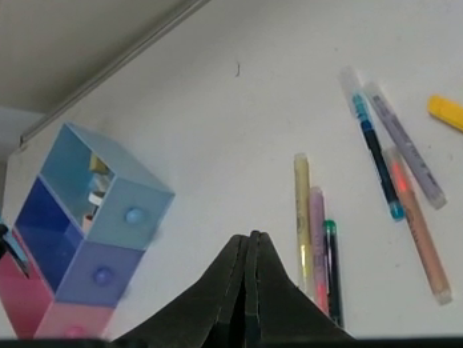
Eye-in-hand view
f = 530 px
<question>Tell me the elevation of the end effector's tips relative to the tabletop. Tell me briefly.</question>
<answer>The drop is 239 millimeters.</answer>
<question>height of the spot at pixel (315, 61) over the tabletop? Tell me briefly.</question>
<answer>Its height is 0 millimeters.</answer>
